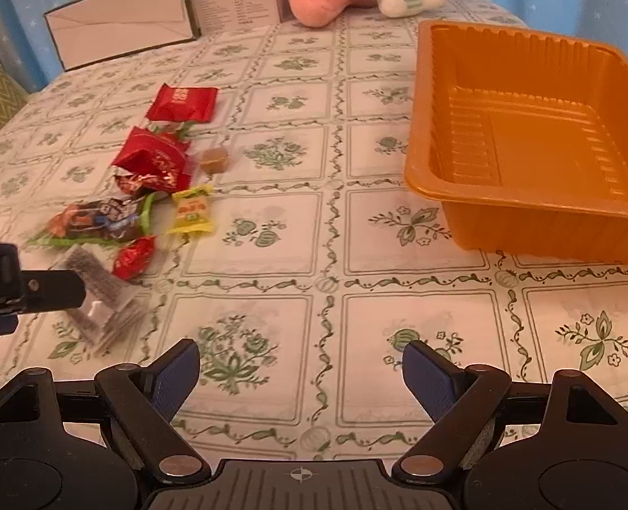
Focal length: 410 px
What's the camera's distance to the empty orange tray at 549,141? 29.8 centimeters.
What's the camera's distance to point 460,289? 21.6 centimeters.
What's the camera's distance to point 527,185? 26.6 centimeters.
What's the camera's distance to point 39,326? 23.2 centimeters.
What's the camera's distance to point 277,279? 23.7 centimeters.
